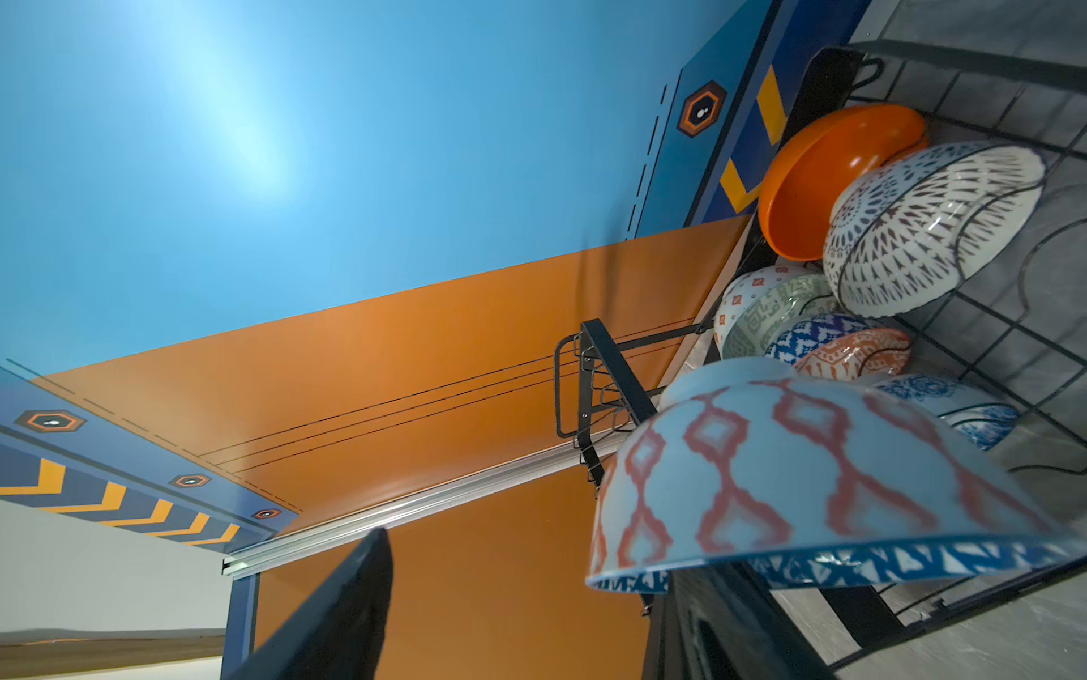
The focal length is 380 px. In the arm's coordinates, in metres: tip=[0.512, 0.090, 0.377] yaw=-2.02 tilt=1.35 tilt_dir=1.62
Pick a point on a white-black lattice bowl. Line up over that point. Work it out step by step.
White-black lattice bowl: pixel (896, 239)
Where the gripper would land: (608, 521)
Error right in the image ≈ -0.127 m, after correcting for the viewing angle (in raw pixels, the point is right of the landing spot)
Error up in the image ≈ -0.088 m, after correcting for the viewing angle (in raw pixels, the point is above the landing spot)
Image right, in the arm's axes = (cos(yaw), sin(yaw)) = (cos(-2.02), sin(-2.02)) = (-0.434, -0.901)
Image up, in the arm's axes = (-sin(yaw), cos(yaw)) = (0.901, -0.434)
Move = error right × image right + error up × image up = -0.127 × (-0.434, -0.901) + (-0.088) × (0.901, -0.434) = (-0.024, 0.153) m
Target = tip + move = (0.512, 0.090) + (-0.024, 0.153) = (0.488, 0.243) m
Length of the move = √((-0.024)² + 0.153²) = 0.155 m
Lined up before the move (within 0.02 m)? 0.155 ≥ 0.02, so no
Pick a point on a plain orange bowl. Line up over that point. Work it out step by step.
Plain orange bowl: pixel (858, 137)
Where the gripper would land: (608, 521)
Error right in the image ≈ -0.177 m, after correcting for the viewing angle (in raw pixels, the point is right of the landing spot)
Error up in the image ≈ -0.036 m, after correcting for the viewing angle (in raw pixels, the point is above the landing spot)
Image right, in the arm's axes = (cos(yaw), sin(yaw)) = (cos(-2.02), sin(-2.02)) = (-0.434, -0.901)
Image up, in the arm's axes = (-sin(yaw), cos(yaw)) = (0.901, -0.434)
Move = error right × image right + error up × image up = -0.177 × (-0.434, -0.901) + (-0.036) × (0.901, -0.434) = (0.044, 0.175) m
Target = tip + move = (0.512, 0.090) + (0.044, 0.175) = (0.556, 0.265) m
Length of the move = √(0.044² + 0.175²) = 0.180 m
Lined up before the move (within 0.02 m)? 0.180 ≥ 0.02, so no
